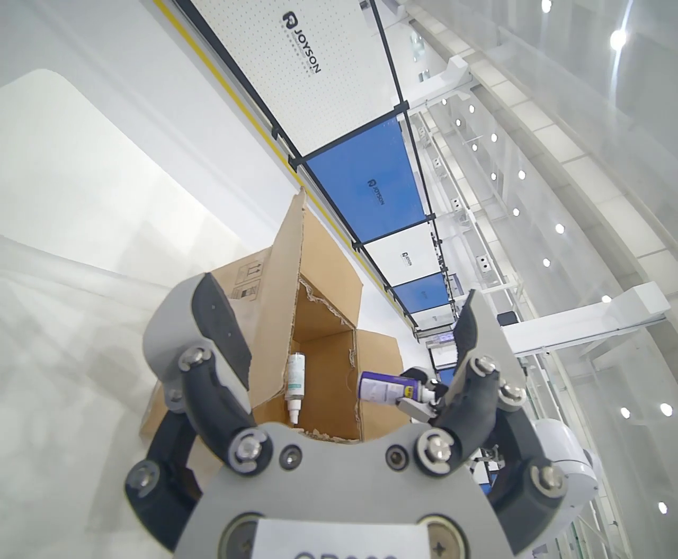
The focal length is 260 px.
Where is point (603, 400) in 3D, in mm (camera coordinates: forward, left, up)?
(4626, -5200, -2435)

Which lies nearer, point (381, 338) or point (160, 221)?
point (160, 221)

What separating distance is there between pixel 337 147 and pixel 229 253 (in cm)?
202.2

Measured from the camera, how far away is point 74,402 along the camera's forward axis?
24.5 centimetres

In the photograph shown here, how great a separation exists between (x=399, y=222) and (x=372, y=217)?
335 mm

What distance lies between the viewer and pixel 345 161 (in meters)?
2.311

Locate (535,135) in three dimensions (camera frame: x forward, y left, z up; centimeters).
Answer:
(454.3, -361.7, 272.9)

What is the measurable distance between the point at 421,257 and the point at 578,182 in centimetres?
330.9

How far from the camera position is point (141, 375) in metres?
0.313

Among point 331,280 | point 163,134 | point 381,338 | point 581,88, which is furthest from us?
point 581,88

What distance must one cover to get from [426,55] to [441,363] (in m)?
6.839

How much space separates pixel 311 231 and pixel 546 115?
6.423 metres

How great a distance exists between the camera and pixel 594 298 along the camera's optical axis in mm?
4493

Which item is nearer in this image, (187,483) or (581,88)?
(187,483)

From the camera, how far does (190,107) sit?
133.0 centimetres

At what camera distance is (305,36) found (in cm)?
153.3

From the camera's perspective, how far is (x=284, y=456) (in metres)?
0.058

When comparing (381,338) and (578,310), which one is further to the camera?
(578,310)

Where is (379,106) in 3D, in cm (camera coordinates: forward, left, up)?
(195.2, -28.3, 136.7)

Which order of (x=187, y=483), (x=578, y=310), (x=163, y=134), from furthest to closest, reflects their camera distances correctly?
(x=578, y=310), (x=163, y=134), (x=187, y=483)

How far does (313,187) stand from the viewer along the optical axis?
2.527 m

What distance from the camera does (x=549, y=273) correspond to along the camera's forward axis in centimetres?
544.2

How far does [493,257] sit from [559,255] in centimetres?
132.0
